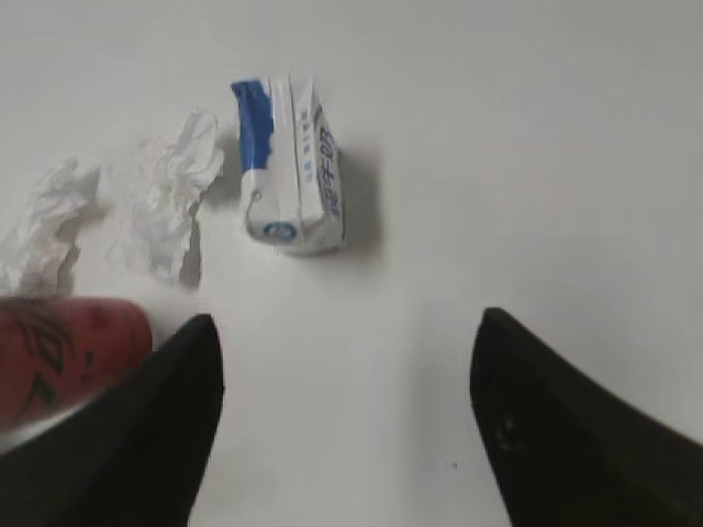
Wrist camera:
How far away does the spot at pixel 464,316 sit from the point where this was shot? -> 31.0 cm
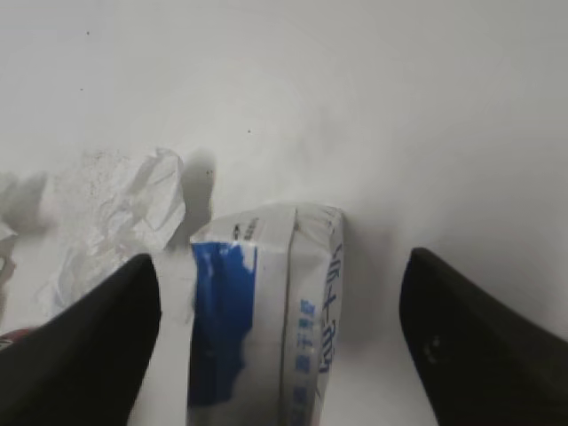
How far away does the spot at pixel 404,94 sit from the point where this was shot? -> 20.0 cm
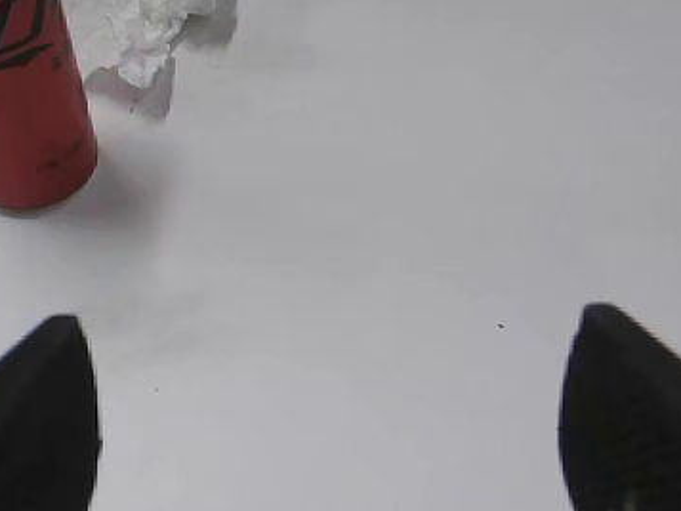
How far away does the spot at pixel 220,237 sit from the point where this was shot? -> 38.2 cm
